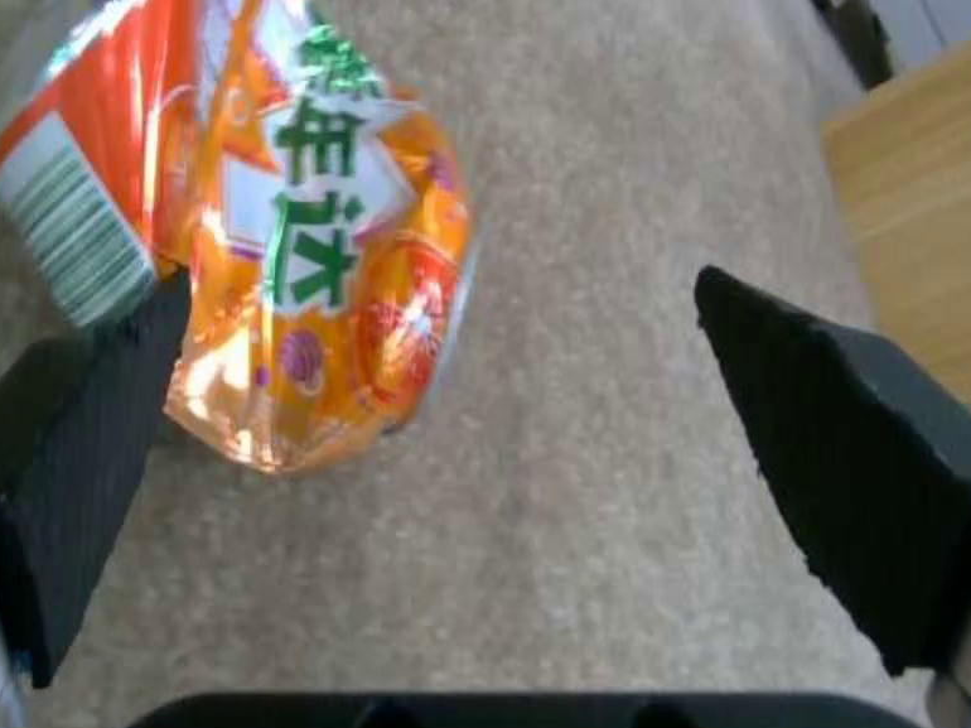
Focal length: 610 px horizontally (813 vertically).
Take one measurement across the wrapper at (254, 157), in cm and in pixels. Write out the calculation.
Real size ~ 9.0 cm
Edges: (64, 311), (370, 64)
Size in pixels = sqrt((370 - 64)**2 + (311 - 64)**2) = 393 px
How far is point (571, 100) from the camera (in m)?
0.304
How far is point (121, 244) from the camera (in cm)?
10.9
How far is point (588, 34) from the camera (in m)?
0.335
